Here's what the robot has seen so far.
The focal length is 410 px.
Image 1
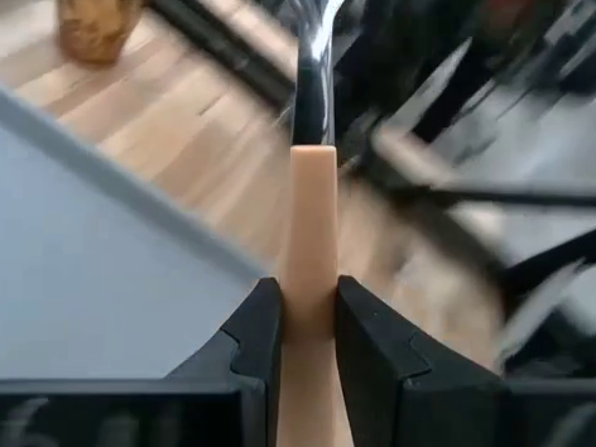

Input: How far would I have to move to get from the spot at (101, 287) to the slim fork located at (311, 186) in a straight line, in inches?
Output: 11
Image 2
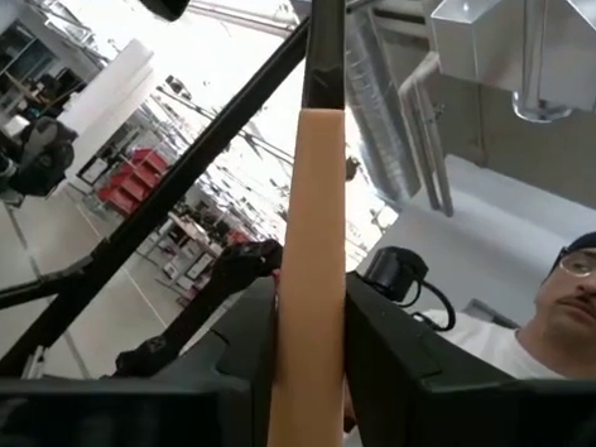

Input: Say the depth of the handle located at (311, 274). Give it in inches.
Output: 4
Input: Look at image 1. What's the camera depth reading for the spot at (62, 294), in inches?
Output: 12
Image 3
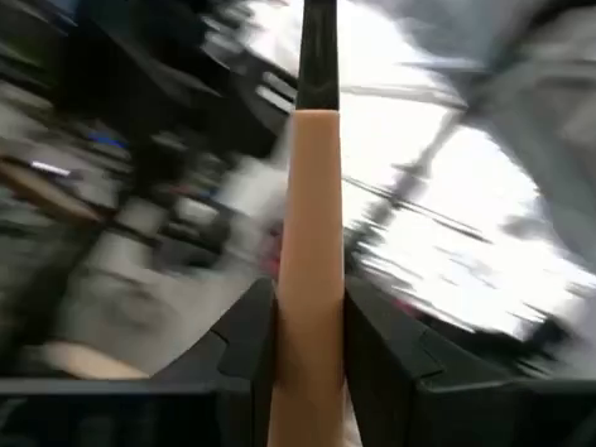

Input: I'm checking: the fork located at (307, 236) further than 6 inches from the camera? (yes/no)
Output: No.
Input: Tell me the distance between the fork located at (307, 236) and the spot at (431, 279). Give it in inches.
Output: 167
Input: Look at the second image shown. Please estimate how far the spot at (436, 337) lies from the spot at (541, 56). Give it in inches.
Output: 84
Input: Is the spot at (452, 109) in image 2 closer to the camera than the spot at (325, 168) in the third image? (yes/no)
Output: No.
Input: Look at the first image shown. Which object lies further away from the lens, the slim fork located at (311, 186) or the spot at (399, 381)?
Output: slim fork located at (311, 186)
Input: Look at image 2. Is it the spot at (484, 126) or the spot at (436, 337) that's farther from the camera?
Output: spot at (484, 126)
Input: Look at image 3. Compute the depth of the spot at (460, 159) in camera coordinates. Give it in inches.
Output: 157
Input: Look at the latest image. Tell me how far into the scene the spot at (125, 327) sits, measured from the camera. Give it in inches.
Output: 111
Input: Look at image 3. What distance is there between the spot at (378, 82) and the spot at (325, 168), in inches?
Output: 161
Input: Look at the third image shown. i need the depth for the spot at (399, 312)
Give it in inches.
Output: 3
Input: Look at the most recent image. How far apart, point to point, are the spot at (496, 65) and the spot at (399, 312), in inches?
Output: 32
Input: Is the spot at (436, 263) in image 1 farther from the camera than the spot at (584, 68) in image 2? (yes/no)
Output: No.
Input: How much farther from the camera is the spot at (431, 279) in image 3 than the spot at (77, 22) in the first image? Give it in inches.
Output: 147
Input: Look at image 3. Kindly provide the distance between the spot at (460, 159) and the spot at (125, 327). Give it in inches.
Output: 130
